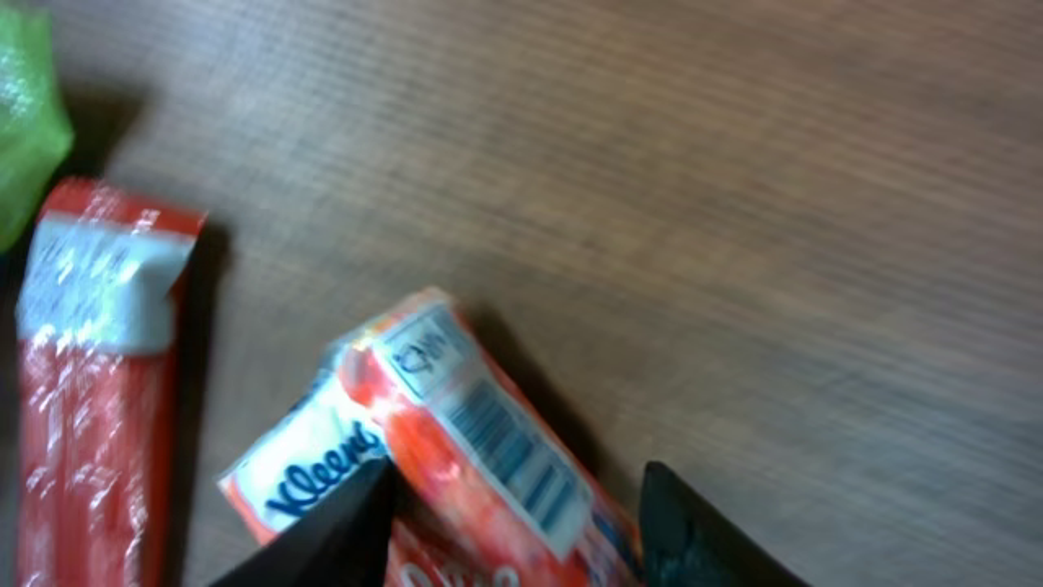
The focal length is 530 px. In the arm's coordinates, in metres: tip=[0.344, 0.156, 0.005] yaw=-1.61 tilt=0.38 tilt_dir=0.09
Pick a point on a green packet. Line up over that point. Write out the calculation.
Green packet: at (35, 121)
Going straight down, the gripper lands at: (515, 486)
Offset right in the image ≈ -0.098 m
Offset up in the image ≈ 0.068 m
Image right, in the arm's axes = (cos(yaw), sin(yaw)) = (cos(-1.61), sin(-1.61)) = (-0.039, -0.999)
Image up, in the arm's axes = (-sin(yaw), cos(yaw)) = (0.999, -0.039)
Move = offset right · image right + offset up · image up = -0.098 · (-0.039, -0.999) + 0.068 · (0.999, -0.039) = (0.072, 0.095) m
Target = tip + move = (0.344, 0.156) + (0.072, 0.095) = (0.416, 0.251) m
Distance to move = √(0.072² + 0.095²) = 0.119 m
Already lined up (within 0.02 m)? 0.119 ≥ 0.02, so no
